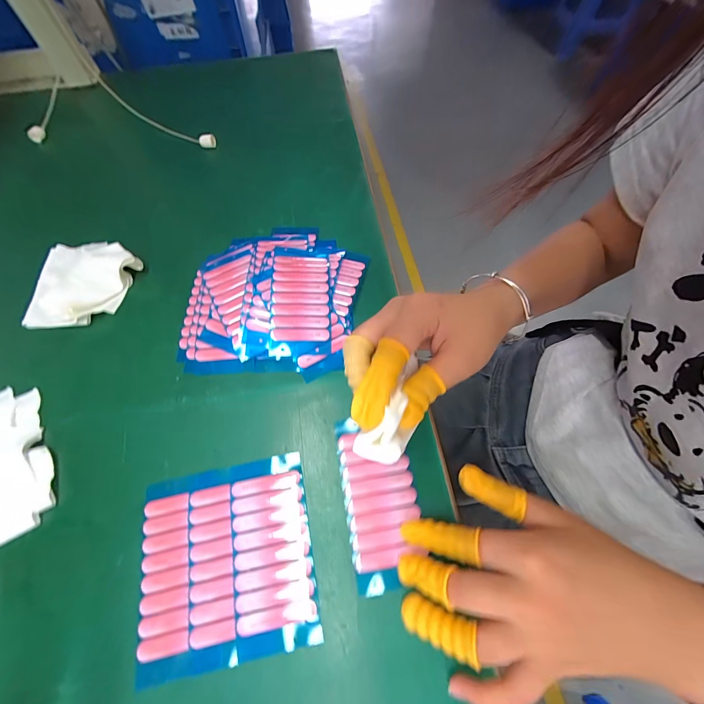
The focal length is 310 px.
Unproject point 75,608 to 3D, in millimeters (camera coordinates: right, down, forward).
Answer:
(-188, 174, 211)

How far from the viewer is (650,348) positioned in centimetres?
21.9

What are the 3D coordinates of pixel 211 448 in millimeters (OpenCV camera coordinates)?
(-115, 79, 255)

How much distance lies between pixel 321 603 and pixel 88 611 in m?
0.158

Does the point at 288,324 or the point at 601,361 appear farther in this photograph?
the point at 601,361

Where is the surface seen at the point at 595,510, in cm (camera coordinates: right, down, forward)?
(22.4, 14.6, 28.7)

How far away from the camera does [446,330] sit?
0.622 feet

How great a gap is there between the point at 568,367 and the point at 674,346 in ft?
0.427

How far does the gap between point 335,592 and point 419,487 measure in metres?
0.092

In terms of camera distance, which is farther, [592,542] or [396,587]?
[396,587]

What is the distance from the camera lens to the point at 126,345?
0.974 feet

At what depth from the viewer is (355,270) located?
0.318 metres

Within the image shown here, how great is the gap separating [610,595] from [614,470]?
144mm

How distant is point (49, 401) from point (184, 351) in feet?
0.386

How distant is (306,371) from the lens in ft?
0.910

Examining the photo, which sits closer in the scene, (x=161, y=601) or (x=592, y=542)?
(x=592, y=542)

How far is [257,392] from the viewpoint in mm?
277

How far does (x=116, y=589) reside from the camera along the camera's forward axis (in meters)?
0.215

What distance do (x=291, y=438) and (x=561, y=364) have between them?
0.293 meters

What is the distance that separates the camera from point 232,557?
0.220 metres

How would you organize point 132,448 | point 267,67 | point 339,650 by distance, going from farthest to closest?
1. point 267,67
2. point 132,448
3. point 339,650

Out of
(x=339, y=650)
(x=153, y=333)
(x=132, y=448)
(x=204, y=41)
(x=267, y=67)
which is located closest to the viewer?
(x=339, y=650)

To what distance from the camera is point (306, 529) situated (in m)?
0.227
